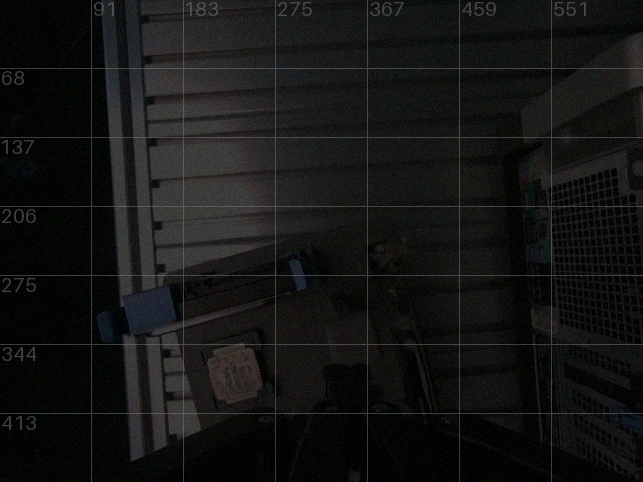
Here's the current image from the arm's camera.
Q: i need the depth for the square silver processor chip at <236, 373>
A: 0.346 metres
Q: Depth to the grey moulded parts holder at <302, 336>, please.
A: 0.360 metres
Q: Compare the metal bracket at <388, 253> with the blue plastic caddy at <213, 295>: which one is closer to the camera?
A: the blue plastic caddy
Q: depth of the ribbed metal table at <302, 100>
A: 0.375 metres
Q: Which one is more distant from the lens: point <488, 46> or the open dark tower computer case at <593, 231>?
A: point <488, 46>
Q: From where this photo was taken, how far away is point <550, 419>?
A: 0.353 metres
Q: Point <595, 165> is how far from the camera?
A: 0.262 metres
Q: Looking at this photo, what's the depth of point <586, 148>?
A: 0.268 metres
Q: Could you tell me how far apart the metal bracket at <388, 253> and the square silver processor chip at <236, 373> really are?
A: 0.186 metres
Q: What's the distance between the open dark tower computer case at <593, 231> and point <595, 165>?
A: 0.046 metres
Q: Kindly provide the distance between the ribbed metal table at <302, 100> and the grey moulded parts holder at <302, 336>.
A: 0.221 metres
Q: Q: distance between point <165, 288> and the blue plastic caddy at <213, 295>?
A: 0.026 metres
